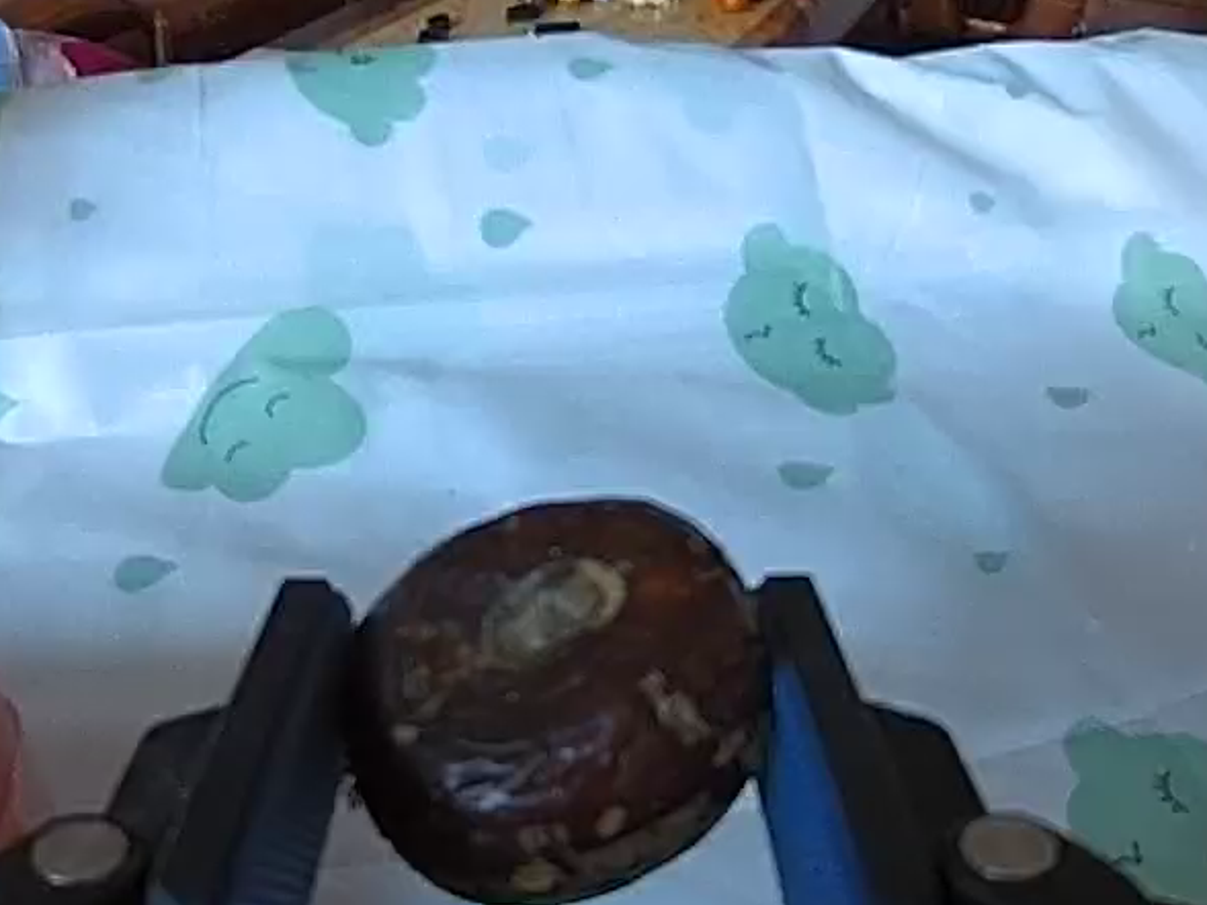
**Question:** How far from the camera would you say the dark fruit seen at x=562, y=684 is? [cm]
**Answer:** About 9.8 centimetres.

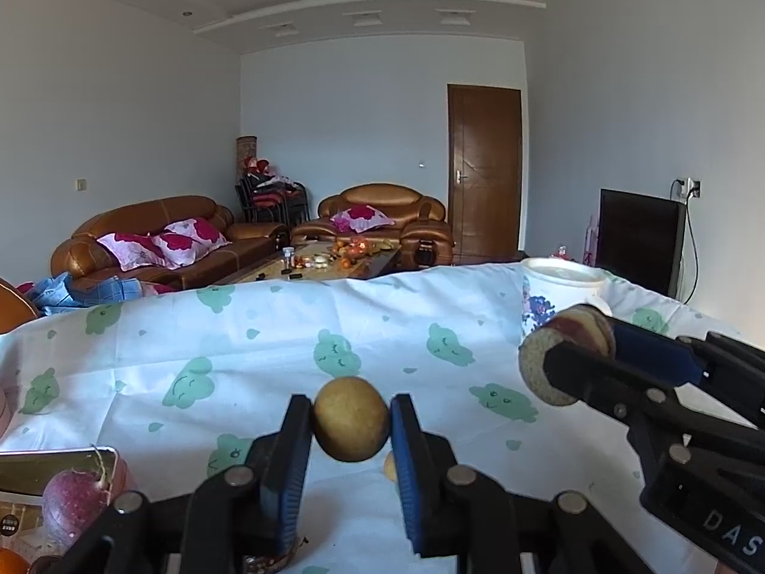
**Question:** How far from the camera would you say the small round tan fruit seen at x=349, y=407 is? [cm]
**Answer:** About 10.8 centimetres.

